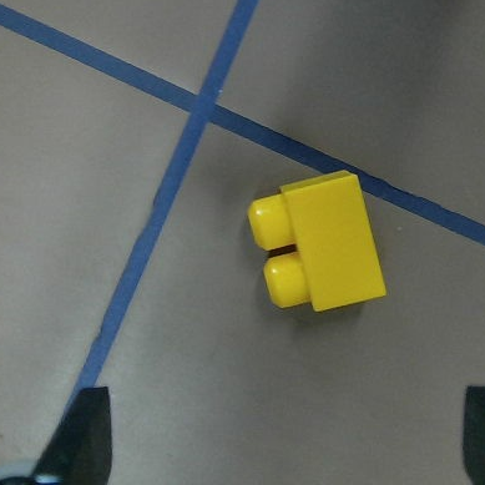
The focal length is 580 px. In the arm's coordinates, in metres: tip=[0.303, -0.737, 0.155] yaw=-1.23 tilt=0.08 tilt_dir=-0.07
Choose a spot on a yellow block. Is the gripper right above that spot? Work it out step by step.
Yellow block: pixel (319, 217)
Spot straight below the gripper: (264, 287)
Gap right in the picture ~ 0.027 m
Gap up in the picture ~ 0.038 m
Picture right, in the arm's axes = (cos(yaw), sin(yaw)) = (cos(-1.23), sin(-1.23)) = (0.334, -0.942)
Picture up, in the arm's axes = (-sin(yaw), cos(yaw)) = (0.942, 0.334)
Move = gap right * picture right + gap up * picture up = 0.027 * (0.334, -0.942) + 0.038 * (0.942, 0.334) = (0.045, -0.013) m
Target = tip + move = (0.303, -0.737) + (0.045, -0.013) = (0.348, -0.750) m
Distance to move = sqrt(0.045**2 + (-0.013)**2) = 0.047 m
Lined up (within 0.02 m)? 0.047 >= 0.02, so no
